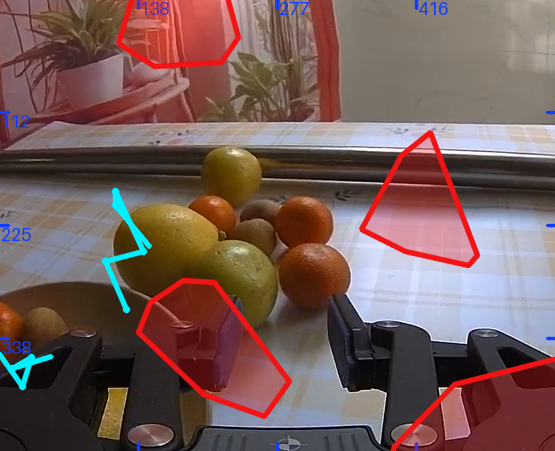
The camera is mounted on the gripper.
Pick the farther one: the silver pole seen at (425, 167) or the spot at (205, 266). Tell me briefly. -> The silver pole seen at (425, 167), by depth.
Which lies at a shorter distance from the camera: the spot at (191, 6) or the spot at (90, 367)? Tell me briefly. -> Should be the spot at (90, 367).
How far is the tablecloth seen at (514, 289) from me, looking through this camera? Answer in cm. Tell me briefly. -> I'd say 22.5 cm.
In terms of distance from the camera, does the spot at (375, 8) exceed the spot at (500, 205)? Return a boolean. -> True
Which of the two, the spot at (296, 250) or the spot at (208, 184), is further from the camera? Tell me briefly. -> the spot at (208, 184)
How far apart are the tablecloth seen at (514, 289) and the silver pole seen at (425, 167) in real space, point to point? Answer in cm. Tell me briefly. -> They're about 12.7 cm apart.
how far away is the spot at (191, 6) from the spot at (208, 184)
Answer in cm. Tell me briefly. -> 70.9 cm or so.
